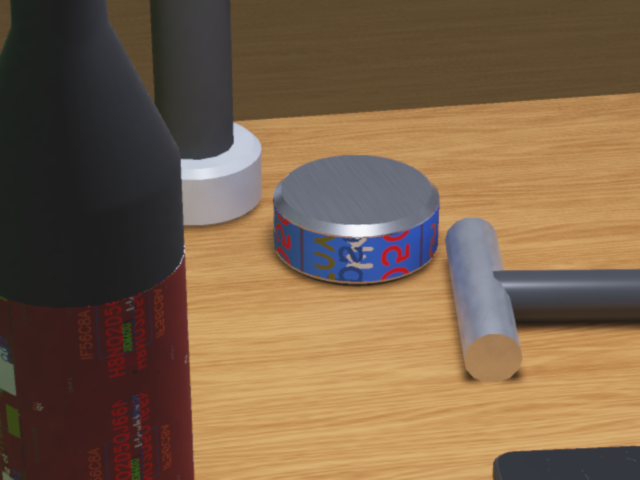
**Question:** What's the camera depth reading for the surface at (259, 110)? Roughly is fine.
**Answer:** ~294 cm

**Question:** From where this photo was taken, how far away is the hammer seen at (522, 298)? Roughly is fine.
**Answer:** ~88 cm

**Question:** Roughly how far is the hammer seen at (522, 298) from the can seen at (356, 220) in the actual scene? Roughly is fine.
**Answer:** ~9 cm

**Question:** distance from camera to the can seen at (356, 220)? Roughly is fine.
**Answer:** ~91 cm

